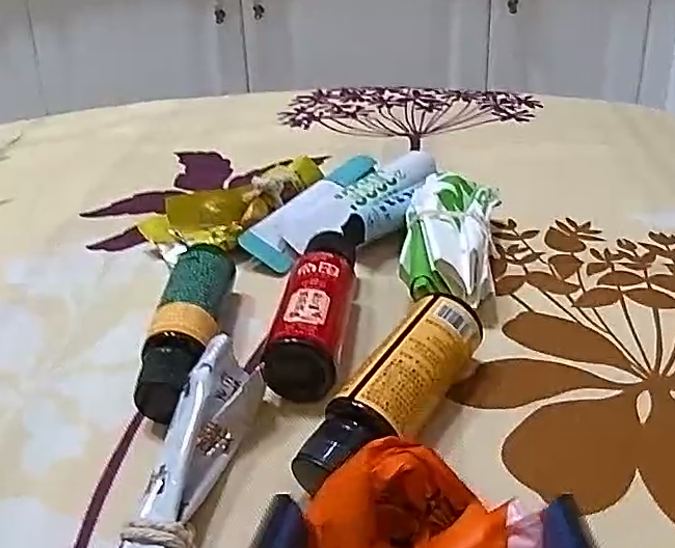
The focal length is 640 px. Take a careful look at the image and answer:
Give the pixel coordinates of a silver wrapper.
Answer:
(191,474)

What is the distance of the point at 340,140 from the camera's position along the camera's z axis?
37.0cm

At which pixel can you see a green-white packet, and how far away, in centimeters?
(451, 236), 22.1 centimeters

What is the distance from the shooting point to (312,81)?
3.763 feet

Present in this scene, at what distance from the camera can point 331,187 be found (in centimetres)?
28.7

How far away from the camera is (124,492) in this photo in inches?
6.59

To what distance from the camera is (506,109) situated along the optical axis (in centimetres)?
39.8

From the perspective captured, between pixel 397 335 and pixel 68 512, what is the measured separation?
10.9cm

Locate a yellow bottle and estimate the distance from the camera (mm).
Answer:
(404, 376), 167 mm

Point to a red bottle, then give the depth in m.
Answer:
(311, 319), 0.191 m

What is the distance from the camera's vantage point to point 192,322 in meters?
0.198

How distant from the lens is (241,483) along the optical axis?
0.168 meters

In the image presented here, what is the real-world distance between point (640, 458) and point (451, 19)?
1038mm

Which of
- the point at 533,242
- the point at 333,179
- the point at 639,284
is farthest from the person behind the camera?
the point at 333,179

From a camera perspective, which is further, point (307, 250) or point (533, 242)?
point (533, 242)

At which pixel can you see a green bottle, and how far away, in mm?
(186, 308), 203 mm

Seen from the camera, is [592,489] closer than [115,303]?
Yes

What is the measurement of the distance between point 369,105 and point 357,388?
291 millimetres

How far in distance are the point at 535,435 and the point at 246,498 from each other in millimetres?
83

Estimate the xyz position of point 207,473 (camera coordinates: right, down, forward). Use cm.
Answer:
(-3.5, 5.2, 16.1)

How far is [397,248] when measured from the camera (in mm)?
261

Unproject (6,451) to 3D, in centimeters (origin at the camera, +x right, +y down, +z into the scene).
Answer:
(-11.0, 5.4, 18.4)
